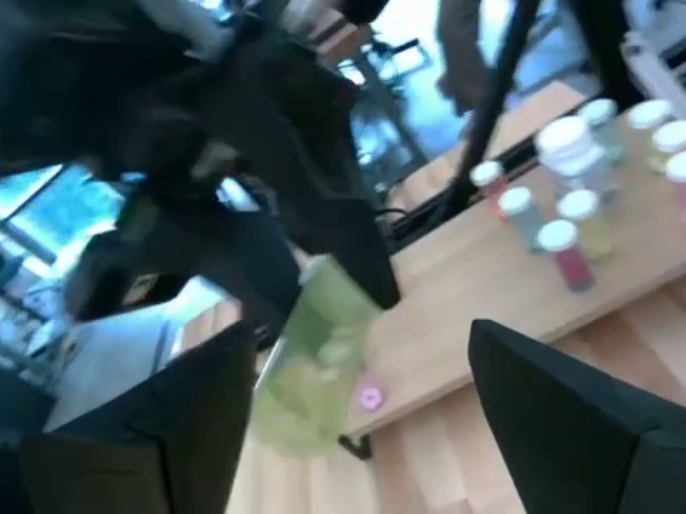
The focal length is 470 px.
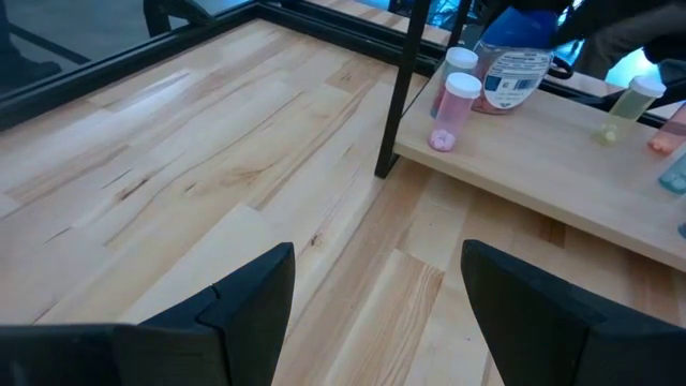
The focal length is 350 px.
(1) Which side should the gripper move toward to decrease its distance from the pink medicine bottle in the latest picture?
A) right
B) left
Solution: A)
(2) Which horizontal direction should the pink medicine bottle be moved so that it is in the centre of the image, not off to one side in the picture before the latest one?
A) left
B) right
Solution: A)
